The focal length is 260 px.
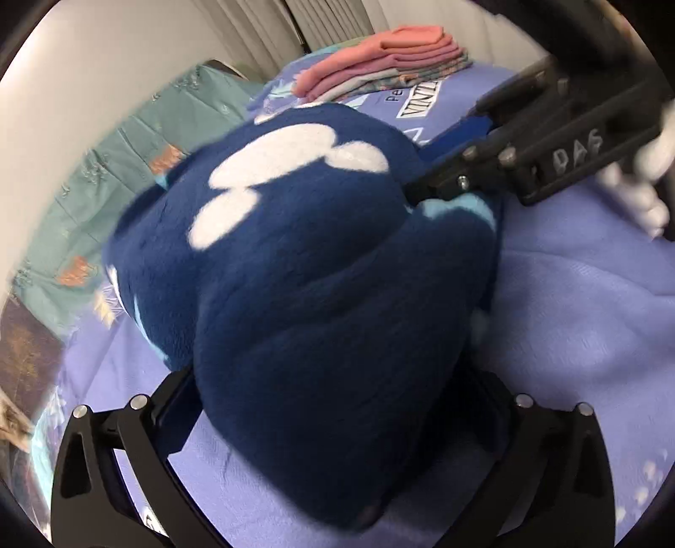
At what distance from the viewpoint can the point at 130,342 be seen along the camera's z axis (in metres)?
0.221

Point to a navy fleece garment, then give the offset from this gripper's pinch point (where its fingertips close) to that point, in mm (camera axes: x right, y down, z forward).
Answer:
(304, 261), offset (-10, -39, -47)

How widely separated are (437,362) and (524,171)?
2.71 inches

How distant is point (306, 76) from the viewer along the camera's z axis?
359 millimetres

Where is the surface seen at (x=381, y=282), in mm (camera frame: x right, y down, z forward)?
(15, 2, 83)

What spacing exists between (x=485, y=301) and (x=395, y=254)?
6.1cm

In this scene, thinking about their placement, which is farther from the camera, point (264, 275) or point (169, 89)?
point (169, 89)

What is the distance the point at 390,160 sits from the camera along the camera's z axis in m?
0.125

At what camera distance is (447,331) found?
7.9 cm

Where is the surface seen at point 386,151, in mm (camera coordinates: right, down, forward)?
(28, -66, 127)

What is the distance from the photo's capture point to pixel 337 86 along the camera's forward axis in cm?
34.1

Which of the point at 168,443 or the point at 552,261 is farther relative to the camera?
the point at 552,261

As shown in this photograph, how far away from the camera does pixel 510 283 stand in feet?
0.353

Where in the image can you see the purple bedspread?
[569,304]

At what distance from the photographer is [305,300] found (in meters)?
0.080

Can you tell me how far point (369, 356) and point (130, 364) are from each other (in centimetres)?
26.6

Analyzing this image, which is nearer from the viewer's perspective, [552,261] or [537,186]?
[537,186]

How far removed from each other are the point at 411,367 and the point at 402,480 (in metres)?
0.054

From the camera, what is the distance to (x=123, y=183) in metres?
0.721
